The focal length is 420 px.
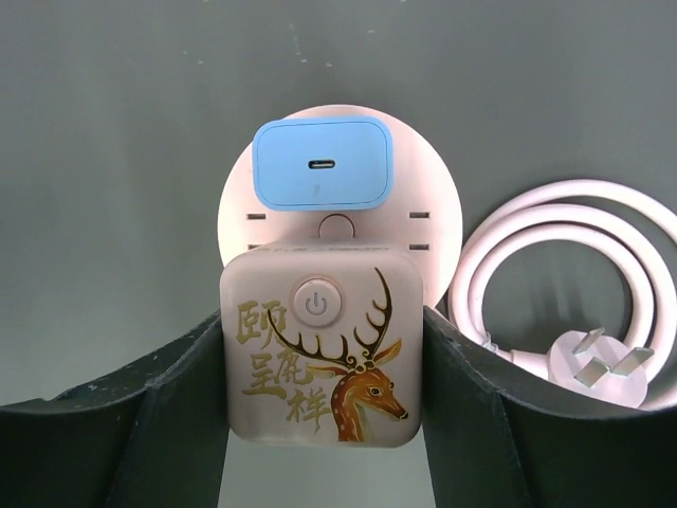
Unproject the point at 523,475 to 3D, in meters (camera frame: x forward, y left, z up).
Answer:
(0.062, -0.028, -0.033)

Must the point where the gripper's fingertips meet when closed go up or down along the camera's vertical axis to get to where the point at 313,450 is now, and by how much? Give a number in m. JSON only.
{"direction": "down", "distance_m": 0.080}

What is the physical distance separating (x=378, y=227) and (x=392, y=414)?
7.1cm

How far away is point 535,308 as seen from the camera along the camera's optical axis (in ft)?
0.64

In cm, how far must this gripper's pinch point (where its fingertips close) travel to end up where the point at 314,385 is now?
3.9

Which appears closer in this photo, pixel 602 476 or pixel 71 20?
pixel 602 476

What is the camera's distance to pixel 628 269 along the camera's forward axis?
182 millimetres

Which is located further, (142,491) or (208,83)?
(208,83)

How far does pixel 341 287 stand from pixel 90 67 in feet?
0.63

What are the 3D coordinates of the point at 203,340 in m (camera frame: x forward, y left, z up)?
(0.106, 0.035, -0.021)

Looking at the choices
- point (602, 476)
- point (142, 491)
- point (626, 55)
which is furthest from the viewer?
point (626, 55)

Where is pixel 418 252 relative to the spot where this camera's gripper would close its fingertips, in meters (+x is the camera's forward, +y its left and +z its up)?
(0.013, -0.035, 0.022)

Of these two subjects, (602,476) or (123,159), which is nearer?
(602,476)

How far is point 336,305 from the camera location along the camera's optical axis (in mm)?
112

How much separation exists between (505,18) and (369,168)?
11.8 cm

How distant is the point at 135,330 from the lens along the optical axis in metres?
0.22

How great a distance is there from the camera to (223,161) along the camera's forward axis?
20.6 cm

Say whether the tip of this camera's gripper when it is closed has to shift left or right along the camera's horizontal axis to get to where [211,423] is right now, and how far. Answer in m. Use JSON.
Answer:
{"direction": "left", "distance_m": 0.030}

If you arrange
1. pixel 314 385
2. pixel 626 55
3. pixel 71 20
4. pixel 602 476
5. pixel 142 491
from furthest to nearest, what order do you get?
pixel 71 20
pixel 626 55
pixel 314 385
pixel 142 491
pixel 602 476

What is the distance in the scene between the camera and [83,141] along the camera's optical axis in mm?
214

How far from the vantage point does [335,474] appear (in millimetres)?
214

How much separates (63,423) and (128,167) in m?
0.19

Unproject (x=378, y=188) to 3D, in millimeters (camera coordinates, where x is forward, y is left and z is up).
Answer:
(129, -12, 21)

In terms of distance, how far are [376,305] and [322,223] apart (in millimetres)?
56

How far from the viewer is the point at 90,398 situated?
0.07m

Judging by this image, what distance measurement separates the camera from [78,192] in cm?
21.7

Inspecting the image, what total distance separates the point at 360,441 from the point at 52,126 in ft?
0.73
